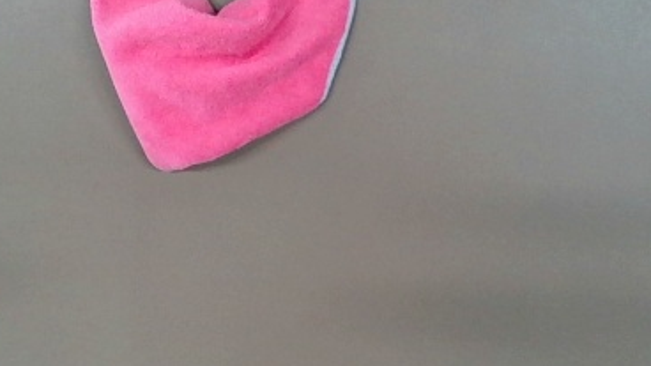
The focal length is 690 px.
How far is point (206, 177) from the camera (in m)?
0.577
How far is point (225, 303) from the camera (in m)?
0.602
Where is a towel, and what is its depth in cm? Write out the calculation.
Pixel: (207, 80)
Edge pixels: (108, 66), (341, 53)
Size in pixels = sqrt((341 - 108)^2 + (66 - 53)^2) = 233 px
Actual size: about 18.5 cm
Distance = focal length * actual size / size in pixels = 690 * 18.5 / 233 = 54.8 cm
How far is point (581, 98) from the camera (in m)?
0.557
